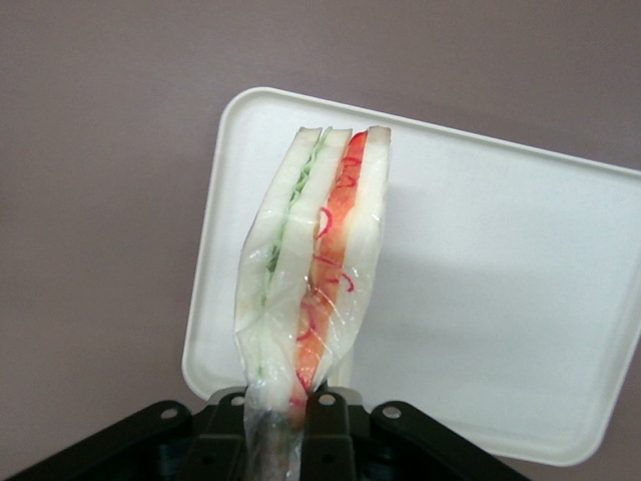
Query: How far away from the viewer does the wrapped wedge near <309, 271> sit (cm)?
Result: ~14.1 centimeters.
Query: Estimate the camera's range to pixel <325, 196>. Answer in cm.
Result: ~16.2 centimeters.
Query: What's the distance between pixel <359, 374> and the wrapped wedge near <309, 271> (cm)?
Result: ~23.1 centimeters.
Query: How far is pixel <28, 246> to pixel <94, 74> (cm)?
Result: ~15.3 centimeters.
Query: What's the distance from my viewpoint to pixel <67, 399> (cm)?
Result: ~35.0 centimeters.
